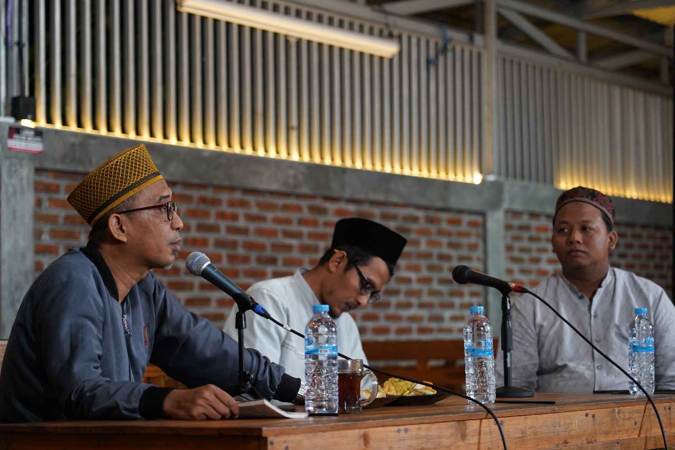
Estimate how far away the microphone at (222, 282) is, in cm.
390.0
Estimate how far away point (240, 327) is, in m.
3.920
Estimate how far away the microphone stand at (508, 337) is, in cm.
478.8
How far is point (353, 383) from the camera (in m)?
3.819
